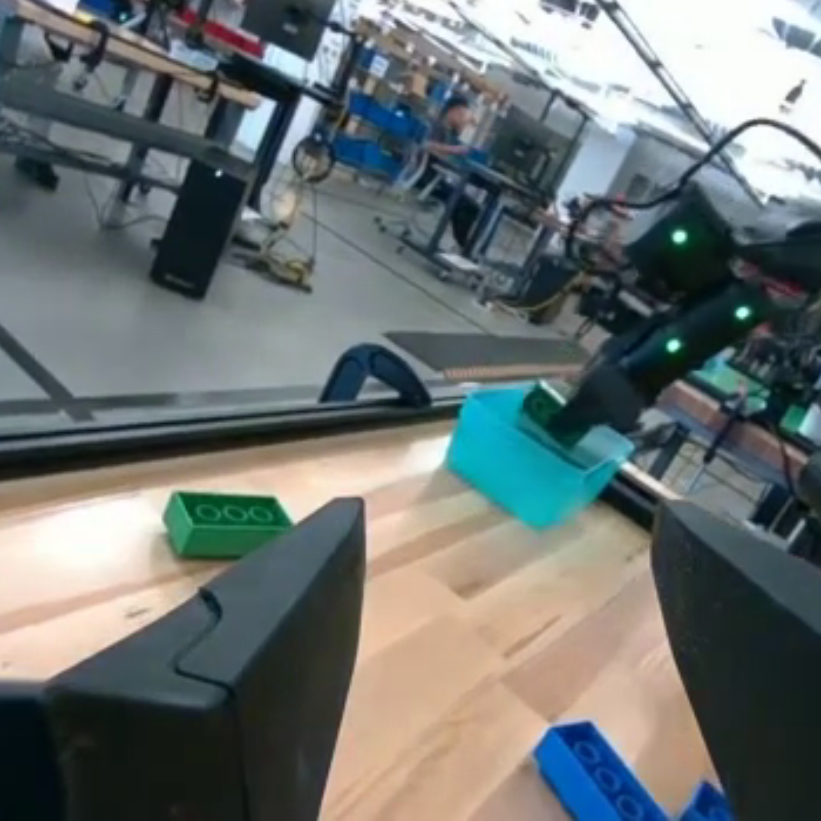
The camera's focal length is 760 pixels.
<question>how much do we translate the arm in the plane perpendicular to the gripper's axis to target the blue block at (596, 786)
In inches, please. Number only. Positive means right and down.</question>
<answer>[+2, +9]</answer>
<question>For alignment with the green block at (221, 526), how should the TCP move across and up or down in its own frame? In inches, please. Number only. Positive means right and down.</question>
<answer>[-5, +6]</answer>
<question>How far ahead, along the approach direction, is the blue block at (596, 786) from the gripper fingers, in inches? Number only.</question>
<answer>7</answer>
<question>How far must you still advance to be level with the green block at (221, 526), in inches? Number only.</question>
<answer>10</answer>
